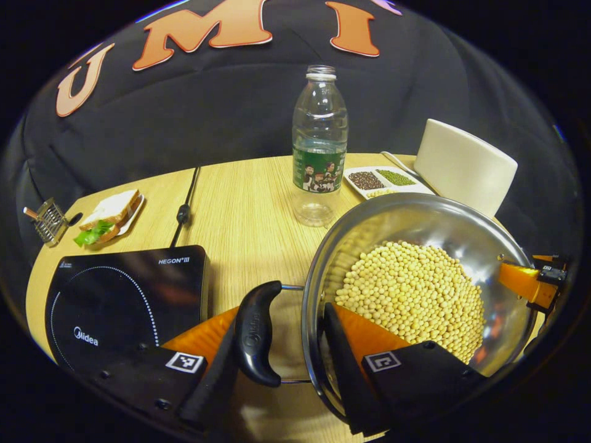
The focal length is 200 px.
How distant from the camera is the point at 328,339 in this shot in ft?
0.300

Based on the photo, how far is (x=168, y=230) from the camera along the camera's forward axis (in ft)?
0.794

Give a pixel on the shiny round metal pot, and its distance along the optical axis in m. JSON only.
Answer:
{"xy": [417, 227], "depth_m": 0.173}

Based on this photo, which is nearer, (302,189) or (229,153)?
(302,189)

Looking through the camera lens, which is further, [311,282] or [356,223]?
[356,223]

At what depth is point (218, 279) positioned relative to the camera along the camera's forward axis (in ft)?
0.626

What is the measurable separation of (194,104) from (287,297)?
0.447m

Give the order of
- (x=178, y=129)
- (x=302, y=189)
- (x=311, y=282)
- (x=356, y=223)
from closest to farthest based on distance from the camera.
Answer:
(x=311, y=282) < (x=356, y=223) < (x=302, y=189) < (x=178, y=129)

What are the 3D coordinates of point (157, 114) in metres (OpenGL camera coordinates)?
(-0.303, 0.276, -0.294)

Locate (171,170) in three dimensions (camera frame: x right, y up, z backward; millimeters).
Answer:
(-306, 146, -404)

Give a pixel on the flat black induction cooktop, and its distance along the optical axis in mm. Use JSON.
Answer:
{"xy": [128, 301], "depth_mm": 113}

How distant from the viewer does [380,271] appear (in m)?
0.161

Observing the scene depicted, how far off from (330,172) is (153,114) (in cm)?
42.1

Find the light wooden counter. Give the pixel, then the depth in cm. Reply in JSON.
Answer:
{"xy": [245, 203], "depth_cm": 29.1}

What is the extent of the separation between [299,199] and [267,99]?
1.000 ft

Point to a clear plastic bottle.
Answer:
[319,144]

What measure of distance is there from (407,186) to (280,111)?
1.058ft

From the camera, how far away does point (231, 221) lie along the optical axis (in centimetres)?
25.9

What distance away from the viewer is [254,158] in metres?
0.452

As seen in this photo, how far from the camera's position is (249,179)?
13.53 inches

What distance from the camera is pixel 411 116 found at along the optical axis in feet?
1.463
